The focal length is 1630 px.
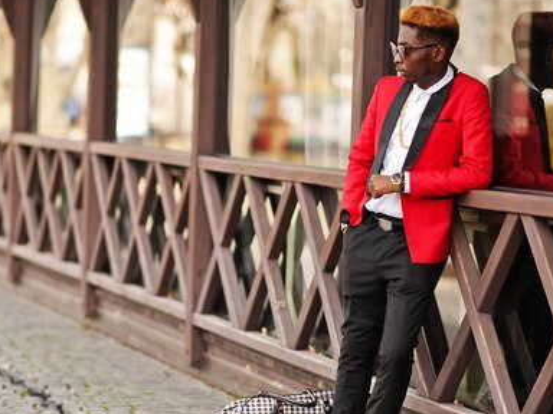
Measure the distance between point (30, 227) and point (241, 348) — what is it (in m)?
4.19

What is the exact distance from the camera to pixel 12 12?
12723mm

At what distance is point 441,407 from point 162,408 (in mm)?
2094

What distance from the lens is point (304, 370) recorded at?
7628mm

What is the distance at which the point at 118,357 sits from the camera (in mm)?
9714

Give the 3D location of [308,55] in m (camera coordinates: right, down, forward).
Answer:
(0.18, -0.86, 9.28)

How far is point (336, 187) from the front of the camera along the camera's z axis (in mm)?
7343

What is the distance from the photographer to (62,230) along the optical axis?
39.1 feet

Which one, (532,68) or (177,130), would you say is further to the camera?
(177,130)

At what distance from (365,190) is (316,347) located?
171cm

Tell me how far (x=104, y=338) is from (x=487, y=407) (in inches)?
180

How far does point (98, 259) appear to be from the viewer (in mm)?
10817

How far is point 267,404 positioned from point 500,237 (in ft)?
3.78

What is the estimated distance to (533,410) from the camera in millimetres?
5766

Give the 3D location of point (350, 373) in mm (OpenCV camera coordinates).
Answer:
(285, 640, 6271)

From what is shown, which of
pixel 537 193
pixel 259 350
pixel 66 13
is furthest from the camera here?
pixel 66 13

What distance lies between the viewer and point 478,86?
601 centimetres

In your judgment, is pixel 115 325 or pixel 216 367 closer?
pixel 216 367

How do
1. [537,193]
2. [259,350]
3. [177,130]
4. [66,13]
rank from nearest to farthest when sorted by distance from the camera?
1. [537,193]
2. [259,350]
3. [177,130]
4. [66,13]

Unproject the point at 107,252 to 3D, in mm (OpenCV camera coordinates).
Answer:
(-1132, 303, 10859)

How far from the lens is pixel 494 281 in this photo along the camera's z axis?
6.06 metres

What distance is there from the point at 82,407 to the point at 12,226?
4806 mm

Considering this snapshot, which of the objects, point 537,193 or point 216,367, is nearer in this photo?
point 537,193
